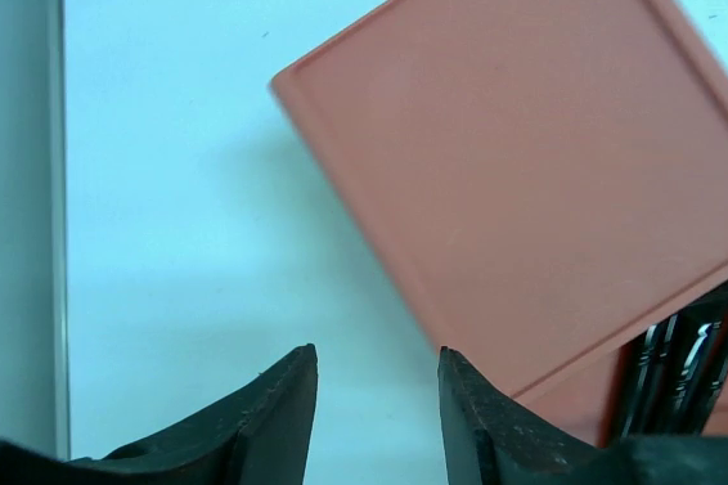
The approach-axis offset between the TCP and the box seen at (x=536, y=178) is 11.2 cm.
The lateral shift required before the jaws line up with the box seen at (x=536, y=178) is 7.2 cm to the right.
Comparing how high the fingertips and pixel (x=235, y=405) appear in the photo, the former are higher.
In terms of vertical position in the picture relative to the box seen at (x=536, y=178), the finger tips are further down.
